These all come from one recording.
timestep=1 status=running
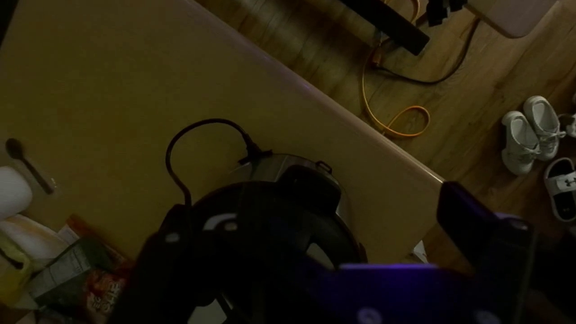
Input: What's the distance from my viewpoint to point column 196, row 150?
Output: 25.8 inches.
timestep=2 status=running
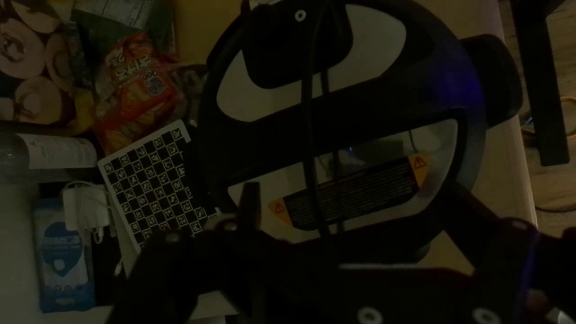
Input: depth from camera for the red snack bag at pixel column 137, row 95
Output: 23.2 inches.
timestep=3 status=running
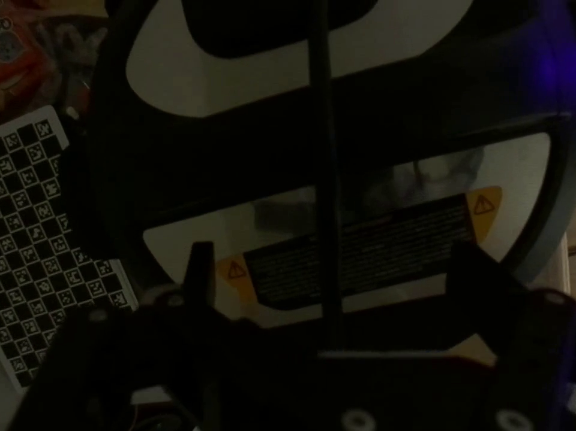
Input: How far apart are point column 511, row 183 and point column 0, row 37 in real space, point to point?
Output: 19.6 inches.
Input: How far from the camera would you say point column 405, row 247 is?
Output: 8.5 inches.
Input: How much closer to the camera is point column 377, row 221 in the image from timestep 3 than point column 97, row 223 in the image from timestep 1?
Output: 20.0 inches.
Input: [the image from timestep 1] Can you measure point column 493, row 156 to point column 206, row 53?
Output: 50.1 inches.
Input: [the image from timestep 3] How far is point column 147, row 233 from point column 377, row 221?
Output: 4.7 inches.
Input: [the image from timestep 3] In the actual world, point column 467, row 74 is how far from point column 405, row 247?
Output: 3.2 inches.
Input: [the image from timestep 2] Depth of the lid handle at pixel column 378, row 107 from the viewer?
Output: 10.1 inches.
